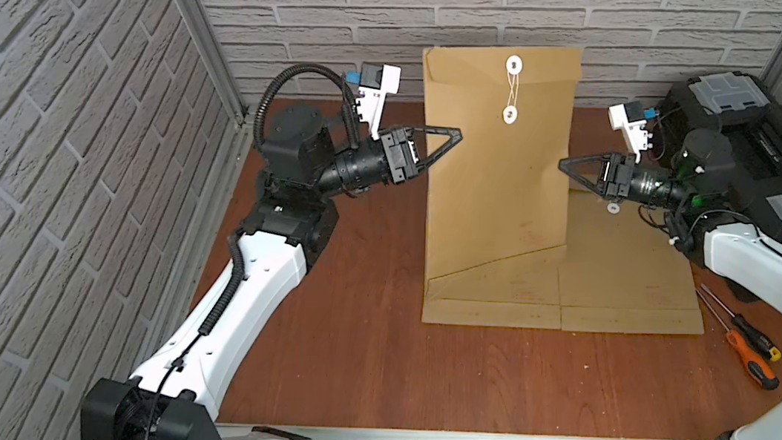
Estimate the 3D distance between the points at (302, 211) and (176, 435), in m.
0.241
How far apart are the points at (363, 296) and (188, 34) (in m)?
0.622
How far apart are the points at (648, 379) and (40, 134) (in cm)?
93.5
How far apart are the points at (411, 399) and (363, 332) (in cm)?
14.0
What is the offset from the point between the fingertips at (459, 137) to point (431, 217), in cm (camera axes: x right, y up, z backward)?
-3.6, -10.1, -1.3
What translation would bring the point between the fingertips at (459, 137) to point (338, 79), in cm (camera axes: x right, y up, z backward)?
-13.7, 6.3, 6.2
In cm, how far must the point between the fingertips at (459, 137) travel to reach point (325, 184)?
17.4
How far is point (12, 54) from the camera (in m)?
0.640
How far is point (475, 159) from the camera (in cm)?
68.2
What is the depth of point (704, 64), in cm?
117.9
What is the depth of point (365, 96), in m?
0.643
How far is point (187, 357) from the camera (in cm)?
44.1
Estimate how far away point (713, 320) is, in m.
0.921
